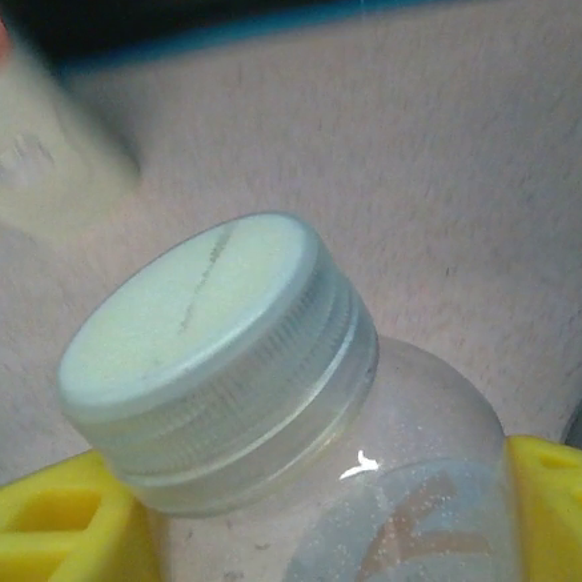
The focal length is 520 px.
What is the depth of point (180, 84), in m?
0.548
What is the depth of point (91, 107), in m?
0.553
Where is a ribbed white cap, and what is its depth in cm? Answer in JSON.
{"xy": [228, 361], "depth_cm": 6.1}
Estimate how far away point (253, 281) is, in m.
0.069
